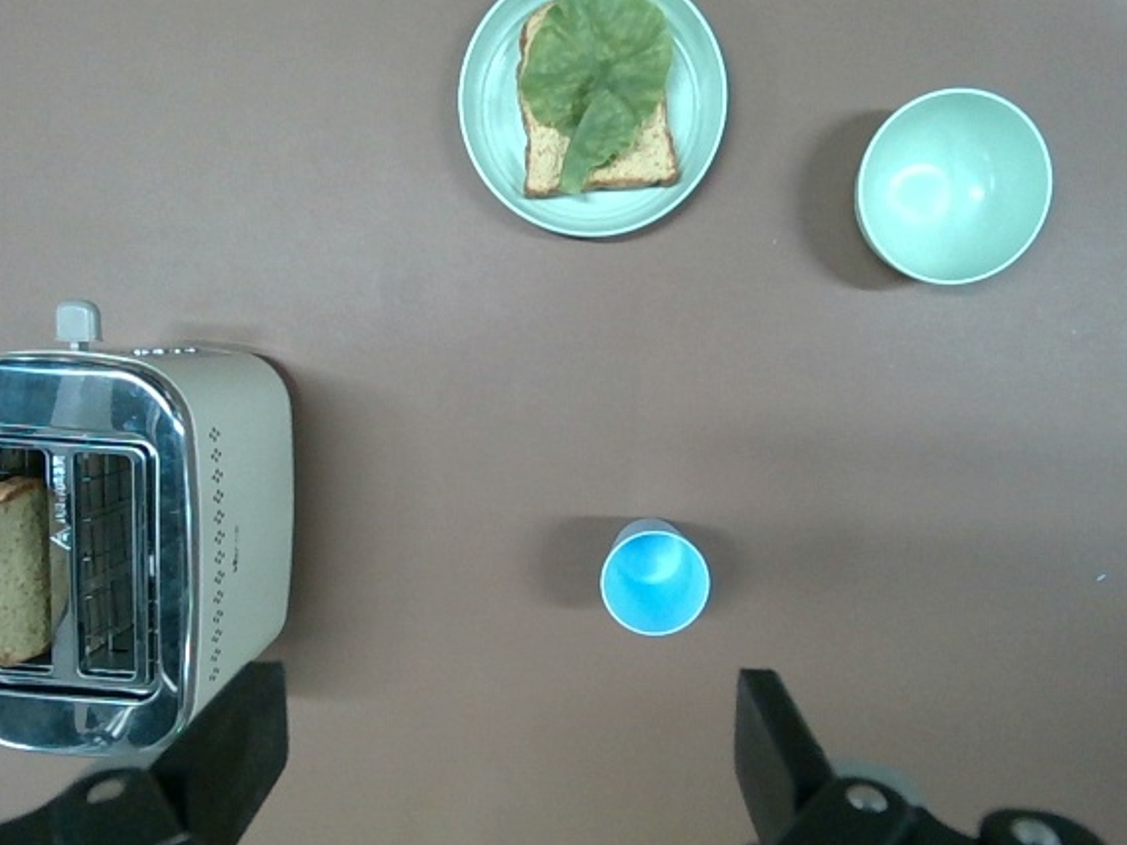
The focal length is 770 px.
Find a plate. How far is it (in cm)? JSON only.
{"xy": [490, 121], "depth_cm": 58.2}
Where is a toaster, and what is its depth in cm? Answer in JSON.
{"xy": [156, 447], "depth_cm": 44.9}
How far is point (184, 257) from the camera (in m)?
0.61
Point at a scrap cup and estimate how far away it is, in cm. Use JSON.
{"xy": [654, 569], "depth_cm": 60.9}
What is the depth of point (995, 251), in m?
0.55
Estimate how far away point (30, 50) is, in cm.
59.8
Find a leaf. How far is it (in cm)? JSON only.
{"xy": [601, 52], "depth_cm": 55.9}
